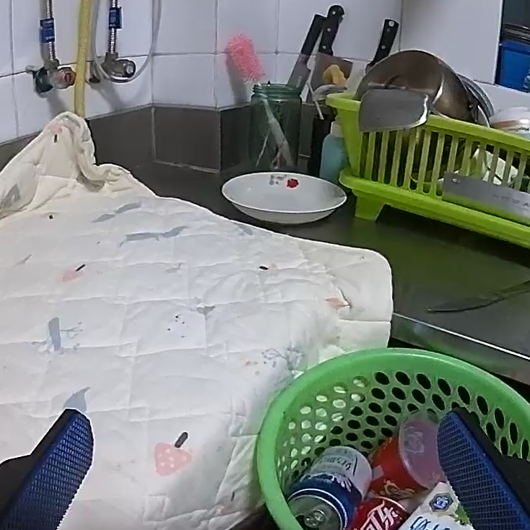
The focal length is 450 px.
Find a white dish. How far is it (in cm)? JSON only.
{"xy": [283, 197], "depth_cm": 69.3}
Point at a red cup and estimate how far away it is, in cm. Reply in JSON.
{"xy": [408, 450], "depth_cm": 39.8}
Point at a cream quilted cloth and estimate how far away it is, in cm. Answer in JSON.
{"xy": [90, 320], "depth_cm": 39.8}
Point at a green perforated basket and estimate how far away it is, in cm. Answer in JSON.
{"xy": [415, 385], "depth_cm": 44.1}
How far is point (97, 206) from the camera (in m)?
0.641
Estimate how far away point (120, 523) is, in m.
0.236
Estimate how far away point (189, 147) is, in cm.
83.5
